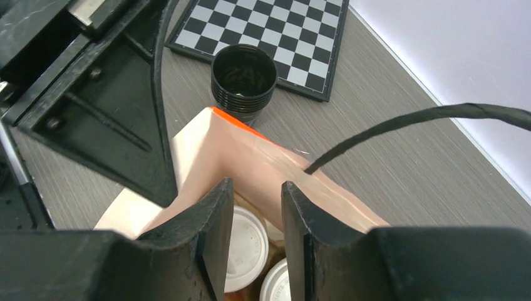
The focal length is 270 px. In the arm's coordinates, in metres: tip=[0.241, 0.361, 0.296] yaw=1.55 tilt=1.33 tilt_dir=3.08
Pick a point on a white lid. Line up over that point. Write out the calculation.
White lid: at (249, 246)
Spot straight below the gripper: (225, 247)
Error right in the image ≈ 0.016 m
Error up in the image ≈ -0.013 m
Image right, in the arm's axes = (cos(yaw), sin(yaw)) = (cos(1.55), sin(1.55)) = (0.021, 1.000)
Image up, in the arm's axes = (-sin(yaw), cos(yaw)) = (-1.000, 0.021)
Move = error right · image right + error up · image up = 0.016 · (0.021, 1.000) + (-0.013) · (-1.000, 0.021) = (0.013, 0.016) m
Goal = tip + move = (0.241, 0.361) + (0.013, 0.016) = (0.254, 0.377) m
Length of the move = √(0.013² + 0.016²) = 0.021 m
Lined up already (within 0.02 m)? 0.021 ≥ 0.02, so no
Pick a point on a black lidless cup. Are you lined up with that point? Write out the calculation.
Black lidless cup: at (244, 70)
Spot straight below the gripper: (225, 247)
Error right in the image ≈ 0.008 m
Error up in the image ≈ 0.246 m
Image right, in the arm's axes = (cos(yaw), sin(yaw)) = (cos(1.55), sin(1.55)) = (0.021, 1.000)
Image up, in the arm's axes = (-sin(yaw), cos(yaw)) = (-1.000, 0.021)
Move = error right · image right + error up · image up = 0.008 · (0.021, 1.000) + 0.246 · (-1.000, 0.021) = (-0.246, 0.013) m
Goal = tip + move = (0.241, 0.361) + (-0.246, 0.013) = (-0.005, 0.374) m
Length of the move = √((-0.246)² + 0.013²) = 0.246 m
Lined up (within 0.02 m)? 0.246 ≥ 0.02, so no
